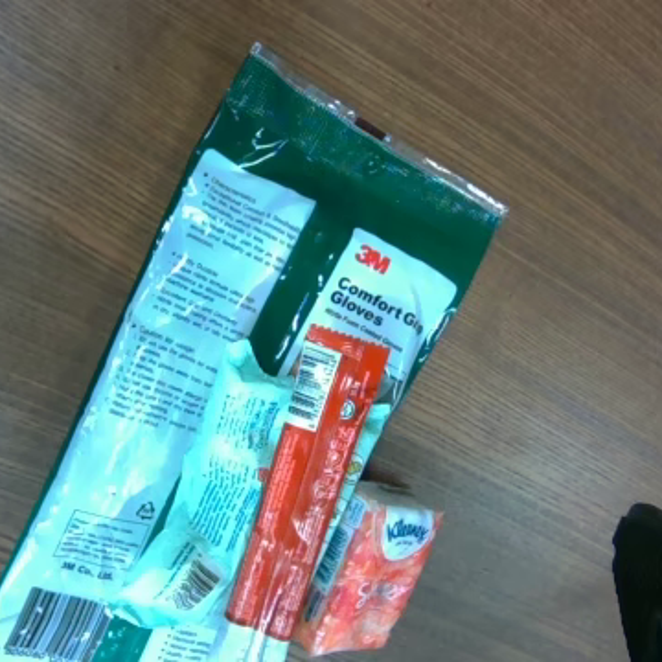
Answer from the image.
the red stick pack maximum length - 11.9 centimetres.
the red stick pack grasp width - 2.7 centimetres.
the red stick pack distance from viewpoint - 23.0 centimetres.
